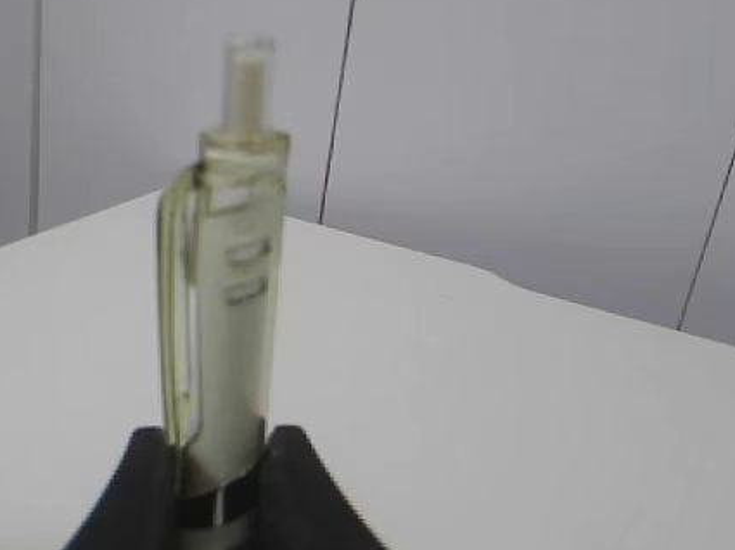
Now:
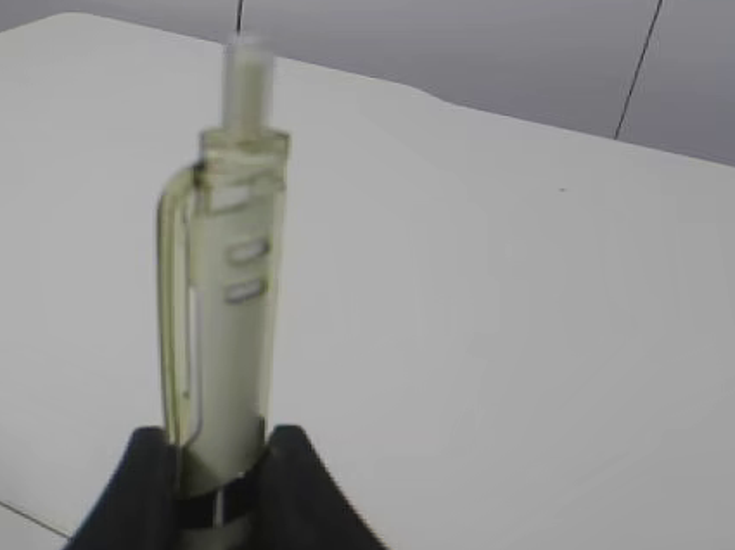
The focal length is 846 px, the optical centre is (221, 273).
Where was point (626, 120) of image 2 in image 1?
[688, 313]
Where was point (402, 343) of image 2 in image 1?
[489, 526]
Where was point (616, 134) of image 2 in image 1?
[678, 325]
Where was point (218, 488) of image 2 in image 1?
moved
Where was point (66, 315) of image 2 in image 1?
hidden
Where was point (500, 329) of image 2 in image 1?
[579, 518]
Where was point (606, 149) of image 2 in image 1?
[671, 341]
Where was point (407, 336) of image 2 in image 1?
[493, 520]
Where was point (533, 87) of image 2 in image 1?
[599, 275]
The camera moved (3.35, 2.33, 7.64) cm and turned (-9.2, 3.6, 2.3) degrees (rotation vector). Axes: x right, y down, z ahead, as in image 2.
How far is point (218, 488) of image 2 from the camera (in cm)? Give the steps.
In image 1: it moved, so can't triangulate
Depth by eye ≈ 10.8 cm
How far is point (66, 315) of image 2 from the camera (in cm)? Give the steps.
In image 1: hidden, so can't triangulate
Depth by eye ≈ 45.4 cm
